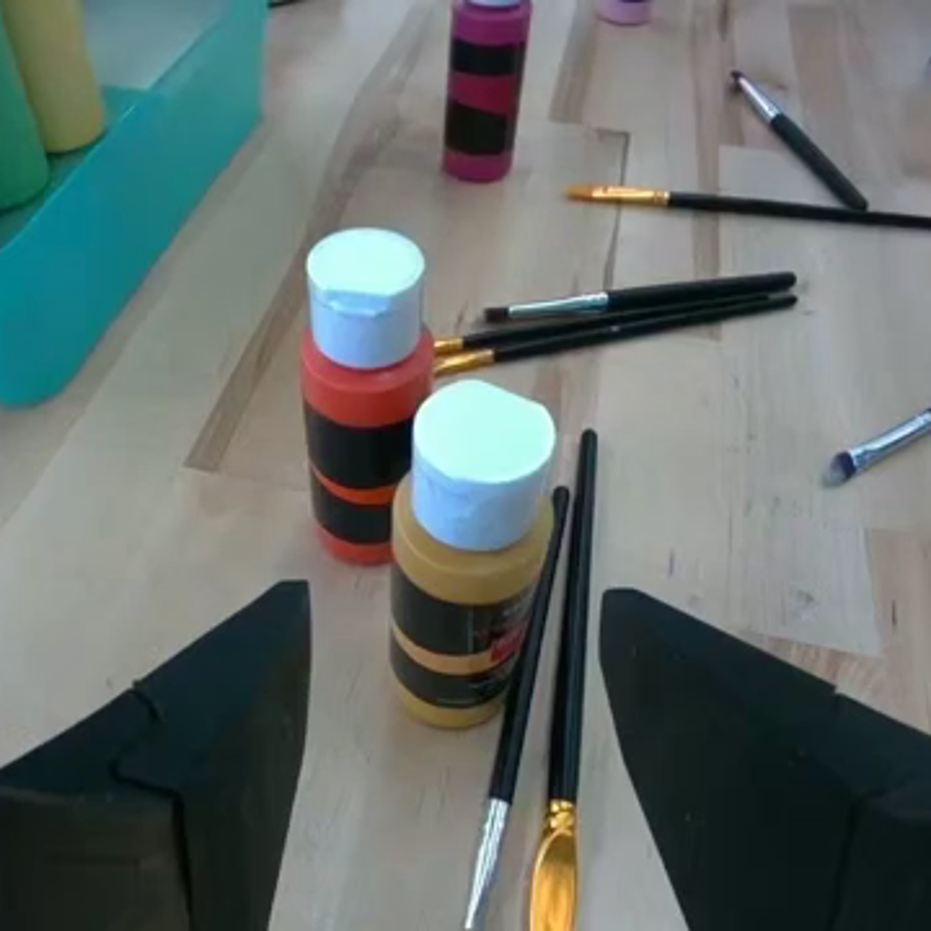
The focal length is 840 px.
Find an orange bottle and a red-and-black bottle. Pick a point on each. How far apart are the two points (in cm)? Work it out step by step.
Orange bottle: pixel (360, 391), depth ≈ 20.6 cm
Red-and-black bottle: pixel (490, 84), depth ≈ 36.8 cm
Difference in the image plane ≈ 16.0 cm
Depth difference = 36.8 - 20.6 = 16.2 cm
Straight-line distance = √(difference in the image plane² + depth difference²) = √(16.0² + 16.2²) = 22.8 cm
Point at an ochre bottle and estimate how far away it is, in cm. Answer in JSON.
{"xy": [469, 549], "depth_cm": 17.1}
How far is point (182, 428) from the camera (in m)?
0.284
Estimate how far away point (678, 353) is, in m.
0.312
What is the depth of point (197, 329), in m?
0.309
